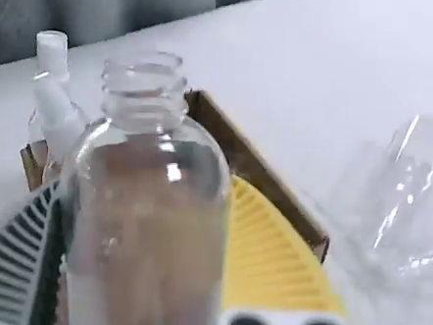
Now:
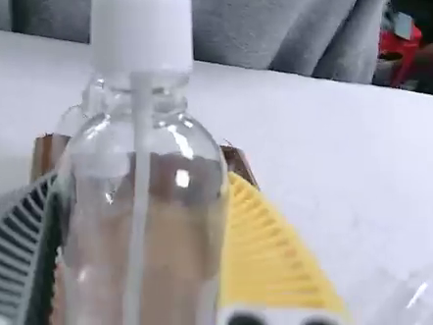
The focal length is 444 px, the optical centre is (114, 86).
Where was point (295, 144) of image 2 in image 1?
[253, 60]
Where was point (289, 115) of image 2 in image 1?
[242, 36]
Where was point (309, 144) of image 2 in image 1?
[266, 55]
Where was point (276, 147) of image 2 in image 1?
[237, 69]
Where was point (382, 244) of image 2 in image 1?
[355, 117]
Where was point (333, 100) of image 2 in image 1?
[280, 7]
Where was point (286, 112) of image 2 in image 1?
[238, 35]
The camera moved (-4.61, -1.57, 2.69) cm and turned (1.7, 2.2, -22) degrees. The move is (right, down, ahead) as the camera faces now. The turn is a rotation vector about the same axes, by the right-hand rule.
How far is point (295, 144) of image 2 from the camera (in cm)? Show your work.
Same point in image 1: (253, 60)
Lens distortion: small
Corrected for the turn = (253, 60) rotated by (-1.7, -2.2, 22) degrees = (232, 123)
Shift in x = 232 - 295 = -63 px
Pixels from centre = 232 - 114 = 118 px
Depth = (focal length * move right - pixels from centre * move ahead) / shift = (444 * (-4.61) - 118 * 2.69) / (-63) = (-2046.84 - 317.42) / (-63) = -2364.26 / (-63) = 37.5 cm
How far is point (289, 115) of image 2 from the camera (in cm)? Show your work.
Same point in image 1: (242, 36)
Lens distortion: small
Corrected for the turn = (242, 36) rotated by (-1.7, -2.2, 22) degrees = (231, 97)
Shift in x = 231 - 289 = -58 px
Pixels from centre = 231 - 114 = 117 px
Depth = (focal length * move right - pixels from centre * move ahead) / shift = (444 * (-4.61) - 117 * 2.69) / (-58) = (-2046.84 - 314.73) / (-58) = -2361.57 / (-58) = 40.7 cm
